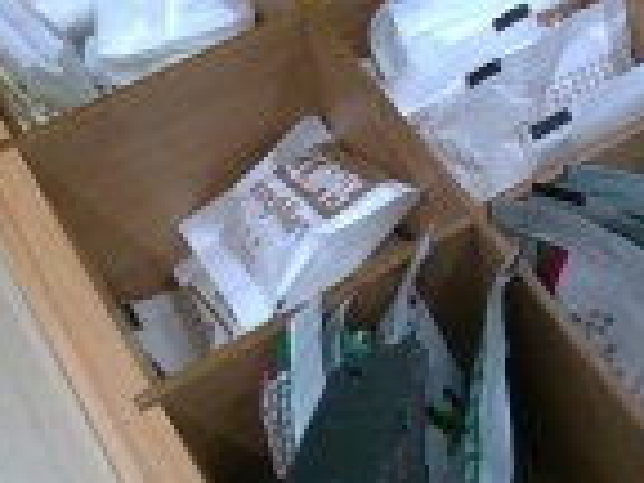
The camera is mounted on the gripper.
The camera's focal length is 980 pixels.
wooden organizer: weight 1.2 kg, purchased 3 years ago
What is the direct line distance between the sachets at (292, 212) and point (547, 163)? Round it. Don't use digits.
six centimetres

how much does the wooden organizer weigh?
1.2 kg

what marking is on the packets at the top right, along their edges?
small black rectangles

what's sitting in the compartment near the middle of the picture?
it's a white paper packet with brown printing, with more packets under it.

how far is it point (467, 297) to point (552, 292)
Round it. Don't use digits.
two centimetres

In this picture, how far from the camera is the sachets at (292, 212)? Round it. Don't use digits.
twenty-two centimetres

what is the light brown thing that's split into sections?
it's a wooden tray with dividers.

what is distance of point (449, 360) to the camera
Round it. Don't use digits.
twenty centimetres

